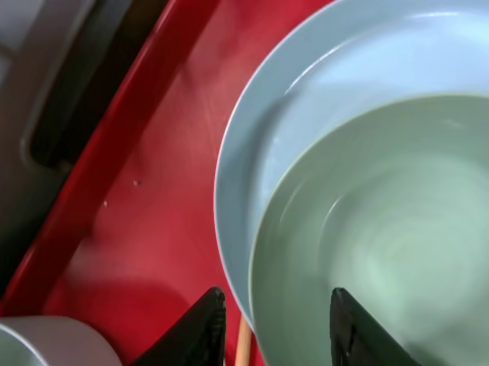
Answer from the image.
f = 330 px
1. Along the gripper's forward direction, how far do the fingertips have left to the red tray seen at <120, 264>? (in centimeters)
around 7.2cm
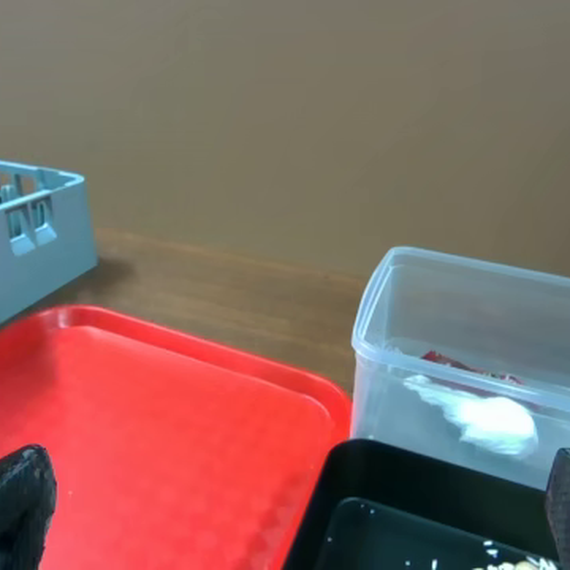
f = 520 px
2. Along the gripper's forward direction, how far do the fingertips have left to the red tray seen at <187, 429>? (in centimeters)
around 21.6cm
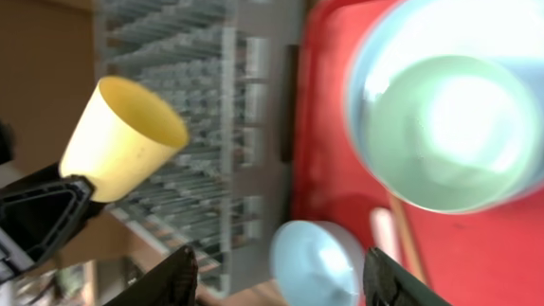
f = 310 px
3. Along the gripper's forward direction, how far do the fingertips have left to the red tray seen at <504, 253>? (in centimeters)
around 11.8cm
